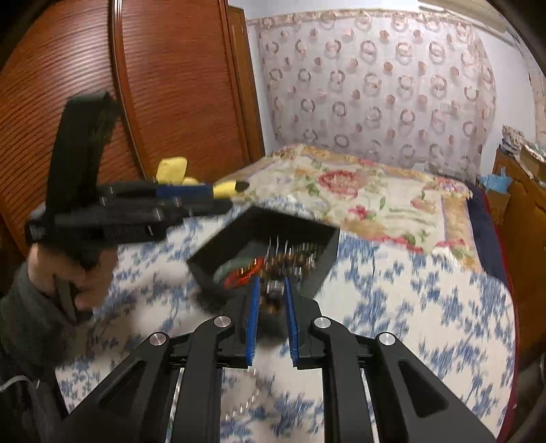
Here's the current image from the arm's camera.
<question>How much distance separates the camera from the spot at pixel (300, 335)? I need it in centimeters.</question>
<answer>7.4</answer>
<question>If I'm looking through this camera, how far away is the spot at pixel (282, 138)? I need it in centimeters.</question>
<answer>218.6</answer>
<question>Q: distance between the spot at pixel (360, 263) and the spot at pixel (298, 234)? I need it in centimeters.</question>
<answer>9.1</answer>
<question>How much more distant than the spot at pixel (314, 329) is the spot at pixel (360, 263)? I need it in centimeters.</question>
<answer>17.8</answer>
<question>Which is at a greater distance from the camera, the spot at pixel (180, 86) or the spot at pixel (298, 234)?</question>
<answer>spot at pixel (180, 86)</answer>
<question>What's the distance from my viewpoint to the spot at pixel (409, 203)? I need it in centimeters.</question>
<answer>81.3</answer>
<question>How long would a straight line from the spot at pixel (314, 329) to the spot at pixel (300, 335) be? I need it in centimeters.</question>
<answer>0.6</answer>
